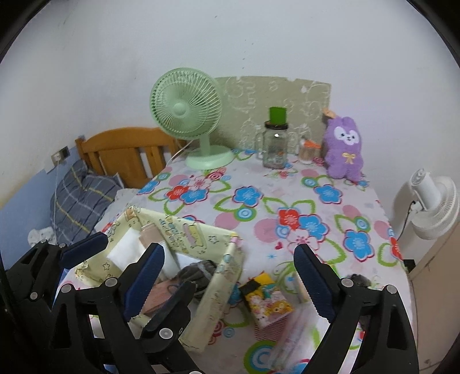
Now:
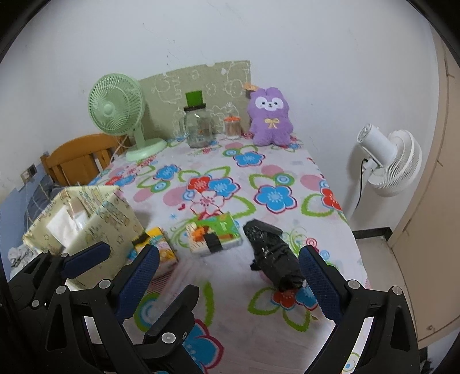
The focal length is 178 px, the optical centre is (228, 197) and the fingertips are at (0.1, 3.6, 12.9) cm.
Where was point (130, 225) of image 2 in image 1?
[237, 271]
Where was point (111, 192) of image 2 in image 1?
[222, 236]
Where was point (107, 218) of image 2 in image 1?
[227, 275]
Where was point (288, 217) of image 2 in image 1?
[369, 265]
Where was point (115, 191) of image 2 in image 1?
[233, 239]
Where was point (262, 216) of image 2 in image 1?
[351, 263]
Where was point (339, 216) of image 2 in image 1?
[401, 267]
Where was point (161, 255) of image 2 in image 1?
[279, 307]
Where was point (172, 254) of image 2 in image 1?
[289, 305]
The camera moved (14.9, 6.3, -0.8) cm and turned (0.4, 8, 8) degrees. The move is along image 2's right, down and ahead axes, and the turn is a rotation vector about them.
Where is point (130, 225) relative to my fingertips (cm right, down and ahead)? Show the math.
Same point in image 1: (237, 271)
Lens distortion: too large to triangulate
Estimated depth ~ 24.6 cm
Right of the camera ~ -15.4 cm
Down from the camera ~ 4.5 cm
From the fingertips = (right, down, depth) - fingertips = (-15.4, 4.5, 24.6) - (0.1, 3.6, 12.9) = (-15.5, 0.9, 11.7) cm
Between the fingers? no
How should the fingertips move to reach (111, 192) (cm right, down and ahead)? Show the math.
Same point in image 1: (222, 236)
Lens distortion: too large to triangulate
Estimated depth ~ 23.0 cm
Right of the camera ~ -18.0 cm
Down from the camera ~ -0.8 cm
From the fingertips = (right, down, depth) - fingertips = (-18.0, -0.8, 23.0) - (0.1, 3.6, 12.9) = (-18.1, -4.4, 10.1) cm
Between the fingers? no
